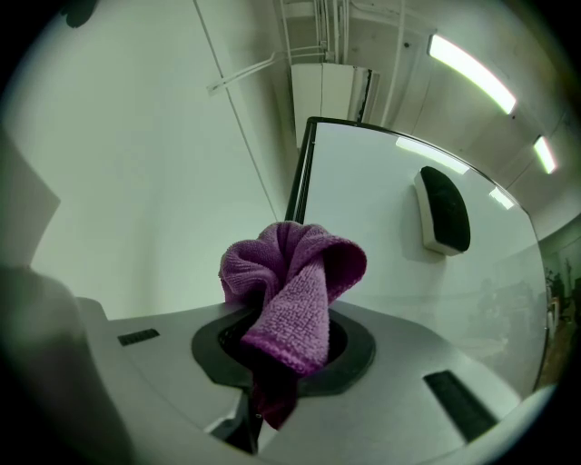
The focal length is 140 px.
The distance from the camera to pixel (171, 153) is 0.333 meters.
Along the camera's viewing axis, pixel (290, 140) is 1.685 meters out.
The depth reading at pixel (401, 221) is 0.130 meters.
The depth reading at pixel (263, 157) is 1.043 meters.
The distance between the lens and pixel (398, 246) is 0.120 meters.
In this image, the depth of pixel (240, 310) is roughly 0.074 meters.
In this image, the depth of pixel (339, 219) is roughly 0.138 meters.
